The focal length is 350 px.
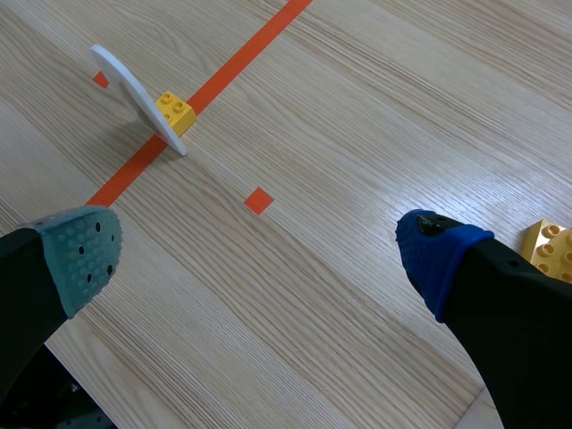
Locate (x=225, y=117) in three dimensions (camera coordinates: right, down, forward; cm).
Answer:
(-6.4, -9.2, 33.9)

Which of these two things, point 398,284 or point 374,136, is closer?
point 398,284

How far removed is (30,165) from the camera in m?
0.34

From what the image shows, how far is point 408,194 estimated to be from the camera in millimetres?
307

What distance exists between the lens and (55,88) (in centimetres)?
36.1

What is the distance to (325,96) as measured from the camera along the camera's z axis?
0.34 metres

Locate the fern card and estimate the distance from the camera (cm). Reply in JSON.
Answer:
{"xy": [138, 96], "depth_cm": 26.0}

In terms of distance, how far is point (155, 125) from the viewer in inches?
12.00

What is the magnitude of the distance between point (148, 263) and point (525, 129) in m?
0.36

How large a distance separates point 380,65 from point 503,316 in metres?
0.32

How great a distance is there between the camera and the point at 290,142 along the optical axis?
328 millimetres

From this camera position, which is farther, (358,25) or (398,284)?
(358,25)

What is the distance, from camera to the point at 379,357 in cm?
27.3

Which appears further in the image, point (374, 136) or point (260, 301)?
point (374, 136)

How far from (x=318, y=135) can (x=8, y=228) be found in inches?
11.94

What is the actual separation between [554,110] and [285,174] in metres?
0.26

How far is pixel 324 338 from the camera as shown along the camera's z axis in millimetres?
280

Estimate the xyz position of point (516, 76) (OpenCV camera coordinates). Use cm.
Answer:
(21.6, -13.1, 33.2)
